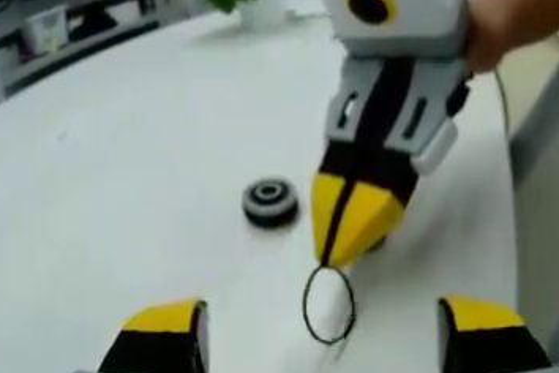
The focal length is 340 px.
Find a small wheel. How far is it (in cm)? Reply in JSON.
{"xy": [269, 199], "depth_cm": 24.2}
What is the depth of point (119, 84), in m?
0.601
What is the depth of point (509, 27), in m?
0.218
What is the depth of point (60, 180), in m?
0.311
